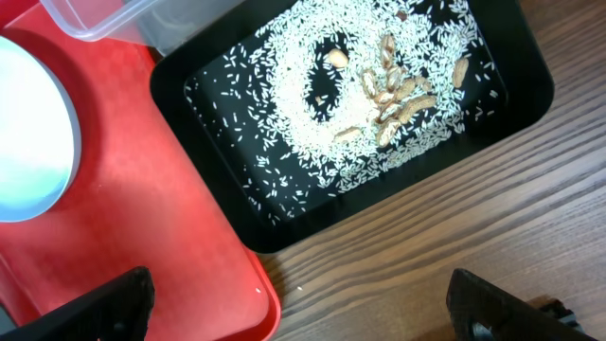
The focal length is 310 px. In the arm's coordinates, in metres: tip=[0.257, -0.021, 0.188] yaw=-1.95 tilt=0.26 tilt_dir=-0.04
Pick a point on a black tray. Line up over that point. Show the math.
Black tray: at (523, 83)
Going straight down, the gripper lands at: (319, 169)
Gap right in the image ≈ 0.159 m
Gap up in the image ≈ 0.075 m
Image right, in the arm's axes = (cos(yaw), sin(yaw)) = (cos(-1.95), sin(-1.95)) = (-0.370, -0.929)
Image up, in the arm's axes = (-sin(yaw), cos(yaw)) = (0.929, -0.370)
Move = gap right · image right + gap up · image up = 0.159 · (-0.370, -0.929) + 0.075 · (0.929, -0.370) = (0.011, -0.175) m
Target = tip + move = (0.257, -0.021) + (0.011, -0.175) = (0.268, -0.196) m
Distance to move = √(0.011² + (-0.175)²) = 0.175 m
Lined up to begin with (within 0.02 m)? 0.175 ≥ 0.02, so no
